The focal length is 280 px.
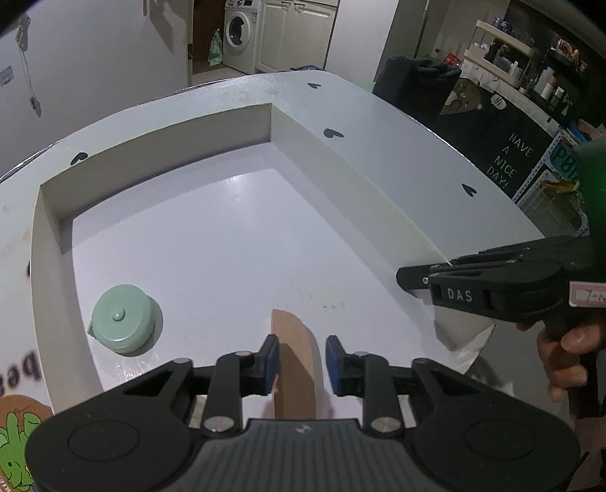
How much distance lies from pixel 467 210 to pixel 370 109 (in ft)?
0.825

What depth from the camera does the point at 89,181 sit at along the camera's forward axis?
0.689 feet

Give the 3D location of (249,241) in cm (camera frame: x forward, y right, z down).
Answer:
(23.1, -4.3, -2.9)

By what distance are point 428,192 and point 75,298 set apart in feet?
1.276

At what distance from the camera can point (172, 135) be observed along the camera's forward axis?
0.790 ft

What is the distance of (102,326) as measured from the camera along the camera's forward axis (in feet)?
0.520

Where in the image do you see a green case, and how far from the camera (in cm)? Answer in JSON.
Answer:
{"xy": [123, 321], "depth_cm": 16.3}

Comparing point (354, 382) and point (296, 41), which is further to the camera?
point (296, 41)

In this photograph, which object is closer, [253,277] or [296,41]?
[253,277]

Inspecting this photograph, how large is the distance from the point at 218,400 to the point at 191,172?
26.0cm

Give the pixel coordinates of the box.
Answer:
[53,234]

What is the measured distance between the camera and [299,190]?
273mm

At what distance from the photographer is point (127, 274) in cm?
19.7

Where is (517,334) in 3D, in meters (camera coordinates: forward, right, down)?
(0.227, 0.224, 0.060)

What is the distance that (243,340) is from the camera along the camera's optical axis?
7.34 inches

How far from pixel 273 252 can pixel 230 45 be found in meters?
2.996

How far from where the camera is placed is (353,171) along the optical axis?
0.759ft

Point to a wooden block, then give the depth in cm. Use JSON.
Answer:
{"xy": [293, 363], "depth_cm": 16.8}

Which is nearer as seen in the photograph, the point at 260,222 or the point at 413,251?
the point at 413,251

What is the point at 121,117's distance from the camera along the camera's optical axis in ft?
1.048
